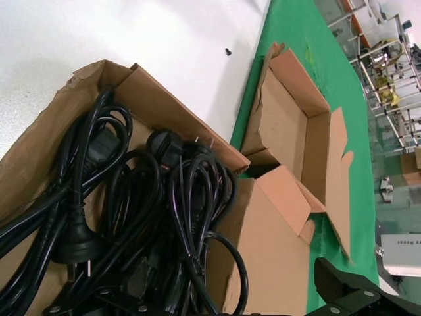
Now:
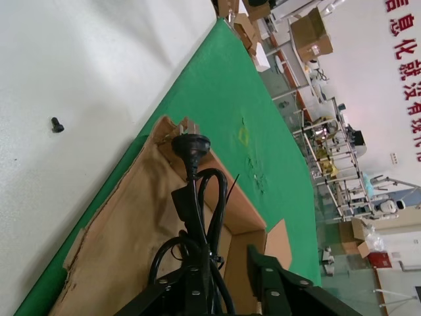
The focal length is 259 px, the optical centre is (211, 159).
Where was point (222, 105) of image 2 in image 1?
[293, 35]
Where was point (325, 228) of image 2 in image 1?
[384, 160]
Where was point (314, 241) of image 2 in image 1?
[366, 139]
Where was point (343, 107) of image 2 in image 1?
[409, 25]
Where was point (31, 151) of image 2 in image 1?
[223, 63]
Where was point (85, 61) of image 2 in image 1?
[227, 17]
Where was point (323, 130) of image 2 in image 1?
[384, 55]
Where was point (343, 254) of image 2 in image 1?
[403, 186]
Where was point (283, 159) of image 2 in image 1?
[339, 76]
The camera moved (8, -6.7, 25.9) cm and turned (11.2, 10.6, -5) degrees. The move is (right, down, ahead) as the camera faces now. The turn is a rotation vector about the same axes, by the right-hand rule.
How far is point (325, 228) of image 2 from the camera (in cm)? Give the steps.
In image 1: (384, 160)
Lens distortion: small
Corrected for the turn = (384, 160) rotated by (-11.2, -10.6, 5) degrees = (322, 221)
Disparity in y = 221 - 228 = -7 px, too small to triangulate
Estimated depth ≈ 396.8 cm
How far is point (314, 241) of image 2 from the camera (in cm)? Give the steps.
In image 1: (366, 139)
Lens distortion: small
Corrected for the turn = (366, 139) rotated by (-11.2, -10.6, 5) degrees = (307, 200)
Disparity in y = 200 - 241 = -41 px
Pixels from centre = 200 - 159 = 41 px
Depth = (focal length * move down - pixels from centre * move ahead) / disparity = (259 * (-6.7) - 41 * 25.9) / (-41) = (-1735.3 - 1061.9) / (-41) = -2797.2 / (-41) = 68.2 cm
